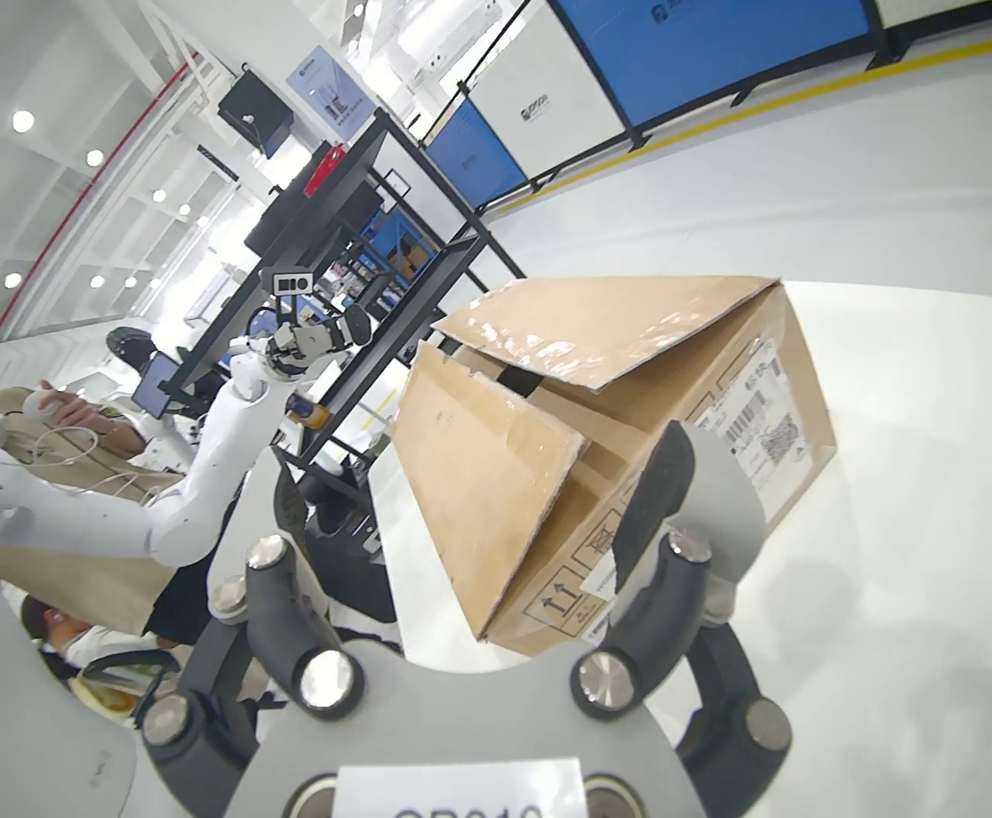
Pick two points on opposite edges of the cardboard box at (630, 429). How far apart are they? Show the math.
Actual span ≈ 26.8 cm
Endpoints: (423, 515), (809, 355)
Span in the image = sqrt((809 - 423)^2 + (515 - 355)^2) = 418 px
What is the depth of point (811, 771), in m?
0.180
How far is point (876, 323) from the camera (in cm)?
27.9
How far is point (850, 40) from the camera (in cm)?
136.8
